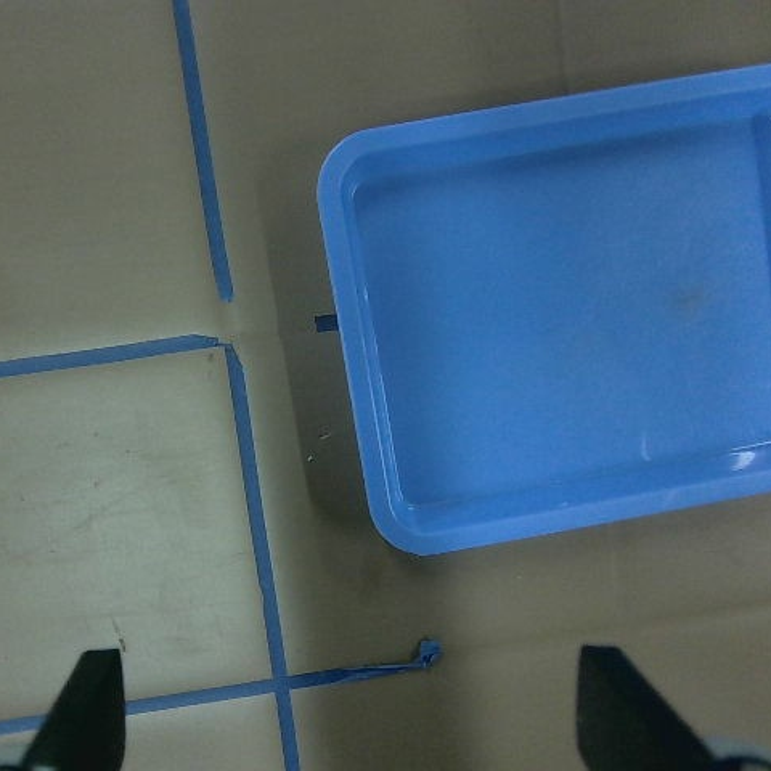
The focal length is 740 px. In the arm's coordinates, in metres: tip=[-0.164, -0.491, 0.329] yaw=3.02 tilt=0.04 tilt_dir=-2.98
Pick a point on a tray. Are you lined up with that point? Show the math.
Tray: at (574, 307)
Where the gripper would land: (295, 427)
Offset right in the image ≈ 0.186 m
Offset up in the image ≈ 0.077 m
Image right, in the arm's axes = (cos(yaw), sin(yaw)) = (cos(3.02), sin(3.02)) = (-0.993, 0.121)
Image up, in the arm's axes = (-sin(yaw), cos(yaw)) = (-0.121, -0.993)
Move = offset right · image right + offset up · image up = 0.186 · (-0.993, 0.121) + 0.077 · (-0.121, -0.993) = (-0.194, -0.054) m
New position = tip + move = (-0.164, -0.491) + (-0.194, -0.054) = (-0.358, -0.545) m
Length of the move = √((-0.194)² + (-0.054)²) = 0.201 m
Lined up (within 0.02 m)? 0.201 ≥ 0.02, so no
